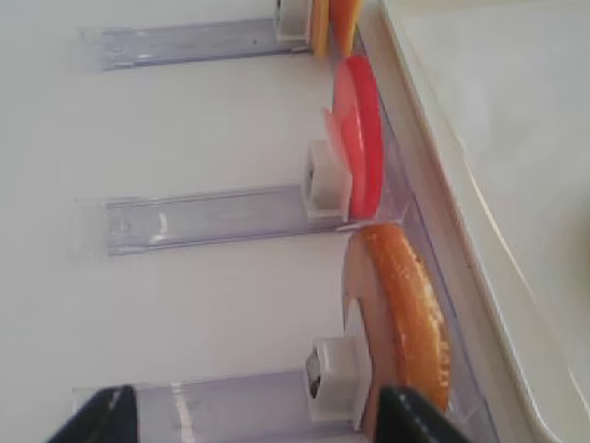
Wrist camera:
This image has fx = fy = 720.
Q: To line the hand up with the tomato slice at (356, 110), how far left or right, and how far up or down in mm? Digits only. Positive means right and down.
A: 50, -7
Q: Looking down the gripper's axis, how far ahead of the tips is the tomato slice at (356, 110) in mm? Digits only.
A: 233
